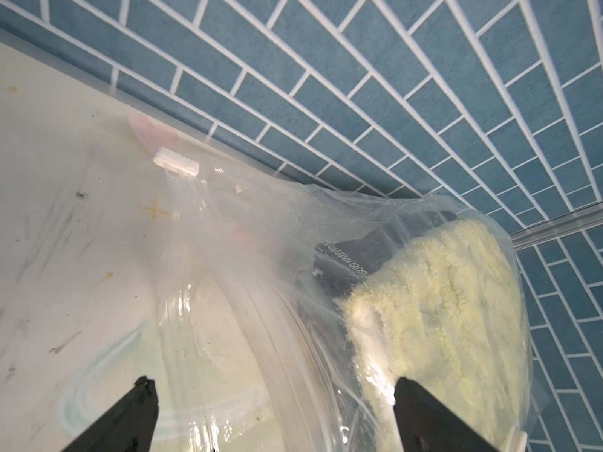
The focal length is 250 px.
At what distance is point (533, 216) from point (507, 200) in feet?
0.38

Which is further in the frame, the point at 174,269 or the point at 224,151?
the point at 224,151

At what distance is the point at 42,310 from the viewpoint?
0.16 metres

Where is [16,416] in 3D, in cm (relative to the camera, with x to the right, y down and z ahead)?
(-18.0, 11.2, 13.7)

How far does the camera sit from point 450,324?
10.03 inches

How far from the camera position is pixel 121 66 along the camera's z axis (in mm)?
252

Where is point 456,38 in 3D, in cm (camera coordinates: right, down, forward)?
(15.2, -17.5, 27.7)

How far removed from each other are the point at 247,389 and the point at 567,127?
0.54 m

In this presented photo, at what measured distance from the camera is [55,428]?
146mm

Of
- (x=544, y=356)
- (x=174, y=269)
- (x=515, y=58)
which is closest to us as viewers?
(x=174, y=269)

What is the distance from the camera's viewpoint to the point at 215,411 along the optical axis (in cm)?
21.2

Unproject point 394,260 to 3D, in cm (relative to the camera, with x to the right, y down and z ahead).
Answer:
(8.8, 3.2, 25.4)

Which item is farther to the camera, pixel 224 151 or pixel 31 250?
pixel 224 151

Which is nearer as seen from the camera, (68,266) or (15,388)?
(15,388)

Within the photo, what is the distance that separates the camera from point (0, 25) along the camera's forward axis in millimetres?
215

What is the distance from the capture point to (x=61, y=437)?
146 millimetres

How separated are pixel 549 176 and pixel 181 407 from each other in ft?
2.14

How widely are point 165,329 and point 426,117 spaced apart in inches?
15.30

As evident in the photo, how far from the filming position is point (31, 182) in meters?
0.19

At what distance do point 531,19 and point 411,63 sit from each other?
10.5 cm

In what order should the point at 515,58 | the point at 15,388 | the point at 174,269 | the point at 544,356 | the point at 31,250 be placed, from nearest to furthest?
the point at 15,388
the point at 31,250
the point at 174,269
the point at 515,58
the point at 544,356

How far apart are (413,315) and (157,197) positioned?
27.3cm

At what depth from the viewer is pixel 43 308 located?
16.5cm
